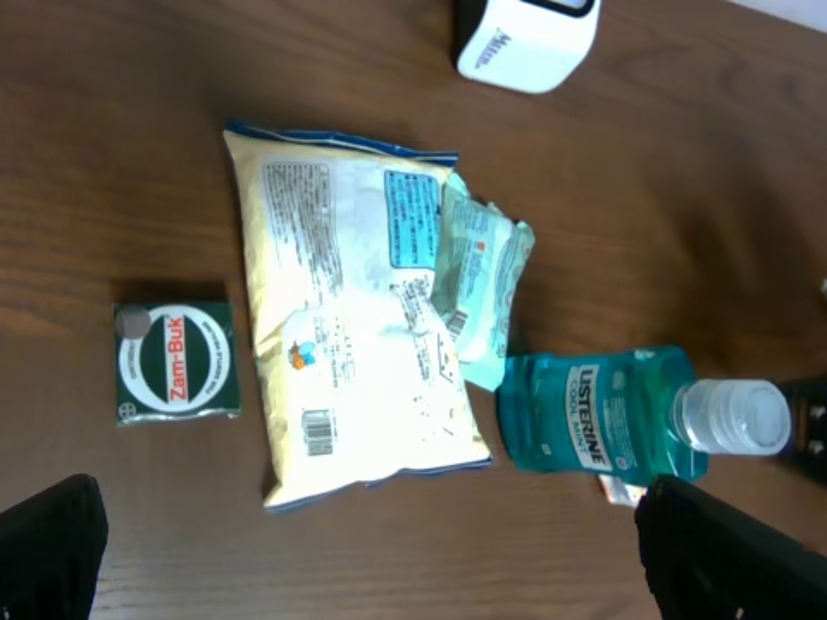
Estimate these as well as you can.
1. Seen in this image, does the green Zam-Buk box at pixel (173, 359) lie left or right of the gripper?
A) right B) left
B
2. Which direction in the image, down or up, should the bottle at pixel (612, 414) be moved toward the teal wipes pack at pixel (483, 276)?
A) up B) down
A
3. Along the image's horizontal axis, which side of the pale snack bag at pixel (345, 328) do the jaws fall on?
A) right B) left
A
